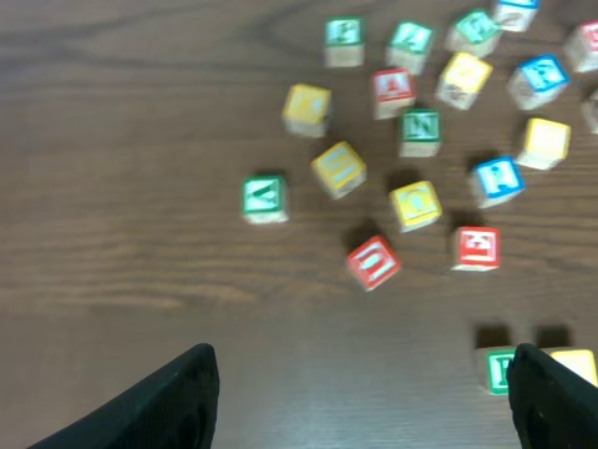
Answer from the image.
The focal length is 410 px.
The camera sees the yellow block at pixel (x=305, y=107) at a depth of 33.3 centimetres.
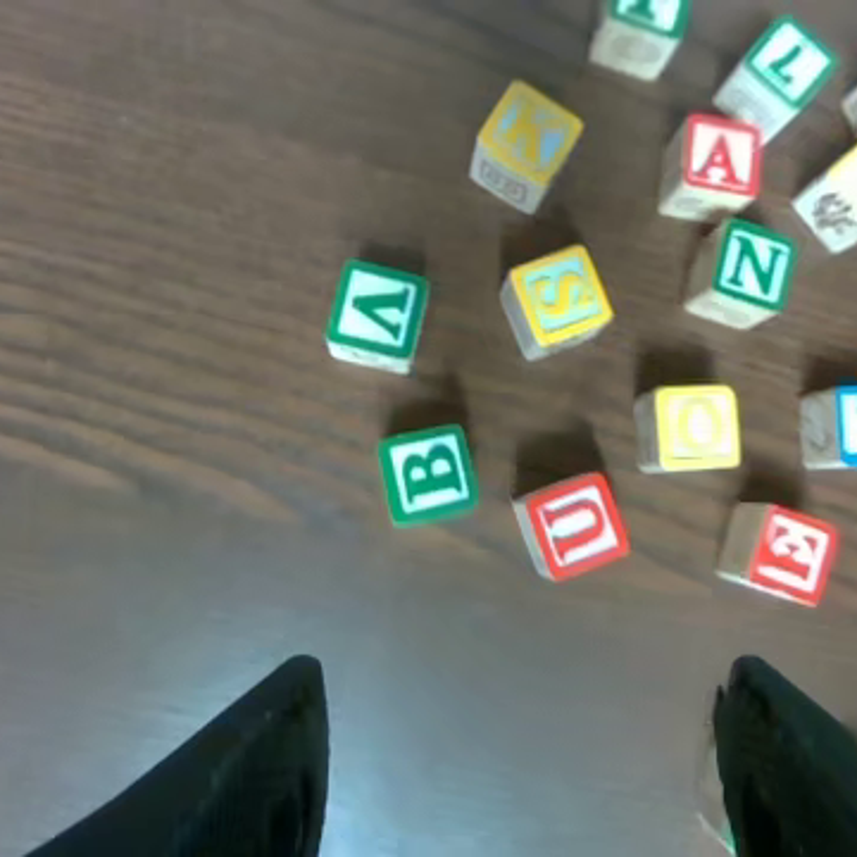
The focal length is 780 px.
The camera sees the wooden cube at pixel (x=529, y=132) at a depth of 27.9 centimetres.
